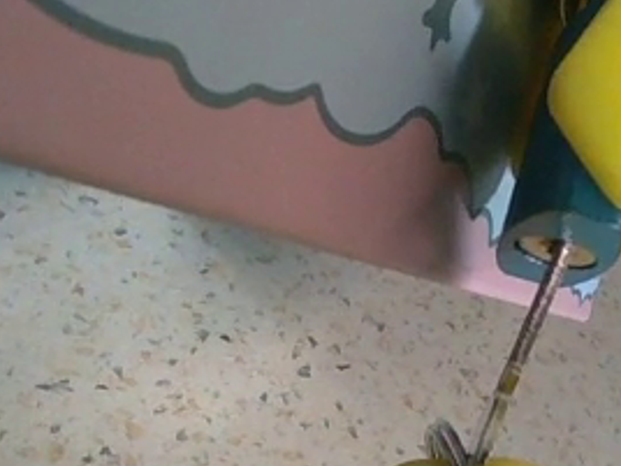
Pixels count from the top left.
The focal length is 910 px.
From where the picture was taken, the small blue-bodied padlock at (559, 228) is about 3 in away.
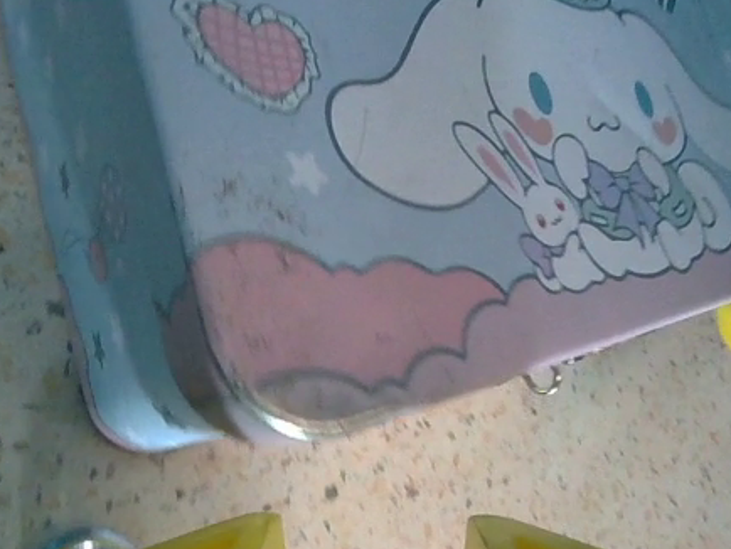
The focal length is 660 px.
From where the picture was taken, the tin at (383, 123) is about 4 in away.
